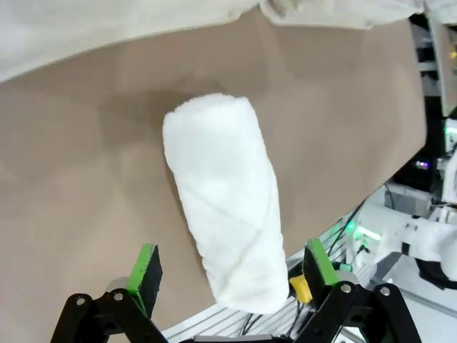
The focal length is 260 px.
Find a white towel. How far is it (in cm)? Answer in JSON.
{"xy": [225, 201], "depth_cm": 20.3}
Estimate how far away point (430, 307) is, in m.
1.510
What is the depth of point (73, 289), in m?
0.212
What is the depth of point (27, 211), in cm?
18.3
